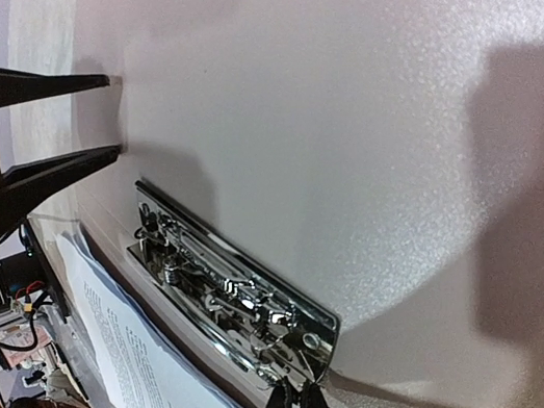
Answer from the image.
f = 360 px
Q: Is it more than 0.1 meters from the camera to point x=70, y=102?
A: Yes
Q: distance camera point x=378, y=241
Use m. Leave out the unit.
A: 0.074
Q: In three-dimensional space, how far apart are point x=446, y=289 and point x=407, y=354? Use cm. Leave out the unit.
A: 2.1
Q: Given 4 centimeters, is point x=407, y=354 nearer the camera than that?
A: No
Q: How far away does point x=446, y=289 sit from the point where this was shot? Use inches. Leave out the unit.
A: 2.6
